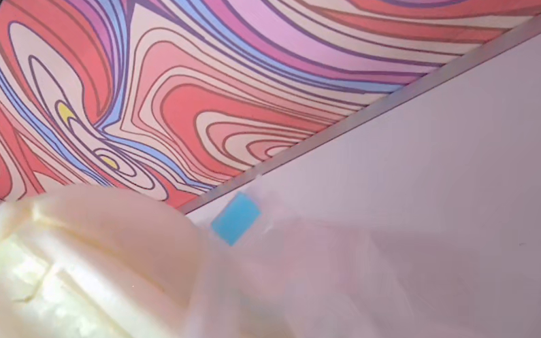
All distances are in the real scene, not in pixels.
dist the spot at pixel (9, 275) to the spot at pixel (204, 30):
46 centimeters.
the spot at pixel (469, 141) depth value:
46 centimeters.
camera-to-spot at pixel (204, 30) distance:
52 centimeters.
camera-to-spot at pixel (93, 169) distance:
71 centimeters.
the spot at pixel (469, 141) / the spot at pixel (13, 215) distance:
43 centimeters.
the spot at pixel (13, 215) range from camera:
10 centimeters.
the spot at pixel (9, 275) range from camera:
9 centimeters.
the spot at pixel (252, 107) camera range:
60 centimeters.
